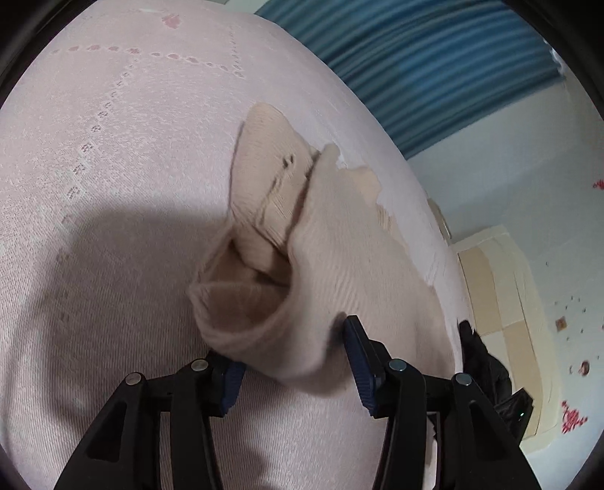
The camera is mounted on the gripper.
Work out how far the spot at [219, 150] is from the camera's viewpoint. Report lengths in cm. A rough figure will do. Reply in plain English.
In camera coordinates, the spot at [219, 150] has a depth of 16 cm.
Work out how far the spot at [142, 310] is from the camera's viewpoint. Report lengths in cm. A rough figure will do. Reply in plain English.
In camera coordinates, the spot at [142, 310] has a depth of 9 cm.
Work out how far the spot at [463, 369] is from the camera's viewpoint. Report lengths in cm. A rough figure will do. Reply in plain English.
In camera coordinates, the spot at [463, 369] has a depth of 60 cm.
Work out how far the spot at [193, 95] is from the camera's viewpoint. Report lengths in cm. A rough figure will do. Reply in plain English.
In camera coordinates, the spot at [193, 95] has a depth of 16 cm.
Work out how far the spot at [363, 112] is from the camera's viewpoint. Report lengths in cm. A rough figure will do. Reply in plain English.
In camera coordinates, the spot at [363, 112] has a depth of 87 cm.
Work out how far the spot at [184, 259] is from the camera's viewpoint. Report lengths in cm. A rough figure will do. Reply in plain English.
In camera coordinates, the spot at [184, 259] has a depth of 11 cm.
